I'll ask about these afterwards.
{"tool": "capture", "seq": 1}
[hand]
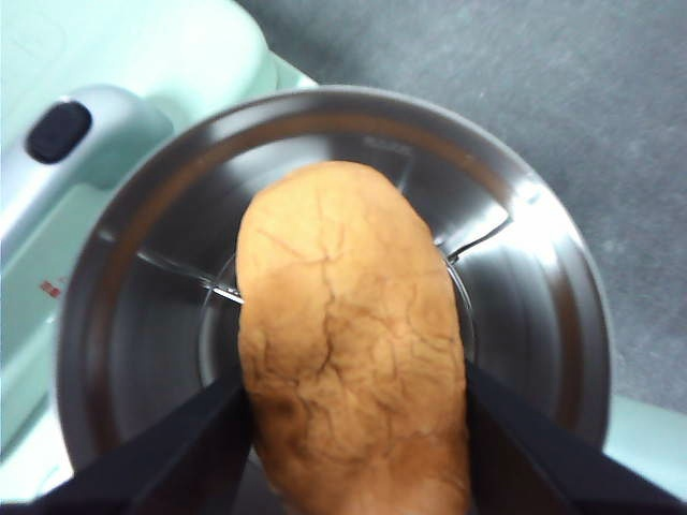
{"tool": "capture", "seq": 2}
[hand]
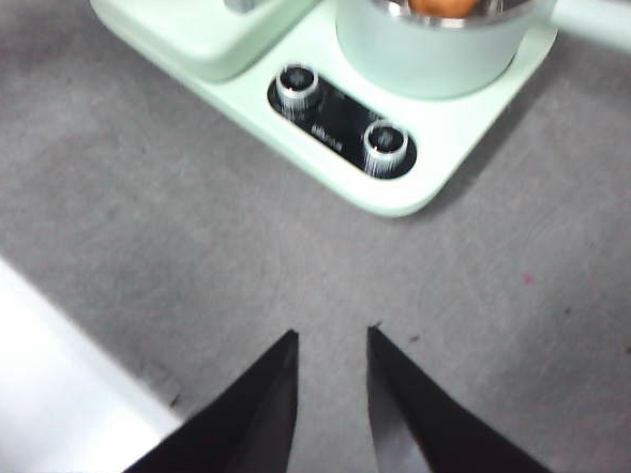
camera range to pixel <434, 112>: 0.380 m
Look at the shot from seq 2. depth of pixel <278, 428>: 0.095 m
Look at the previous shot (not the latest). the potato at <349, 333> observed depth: 0.092 m
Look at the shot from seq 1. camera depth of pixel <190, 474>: 0.082 m
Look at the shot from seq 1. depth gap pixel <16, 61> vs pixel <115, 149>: 0.030 m
